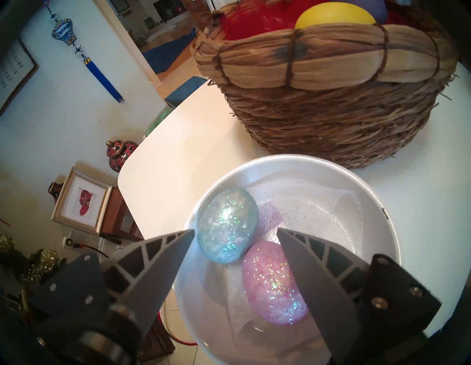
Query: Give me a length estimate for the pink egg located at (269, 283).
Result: 4.7cm
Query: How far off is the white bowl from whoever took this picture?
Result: 9.7cm
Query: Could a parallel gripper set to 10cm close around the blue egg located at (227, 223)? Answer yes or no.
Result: Yes
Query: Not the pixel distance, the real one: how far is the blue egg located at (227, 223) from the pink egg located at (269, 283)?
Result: 4.1cm
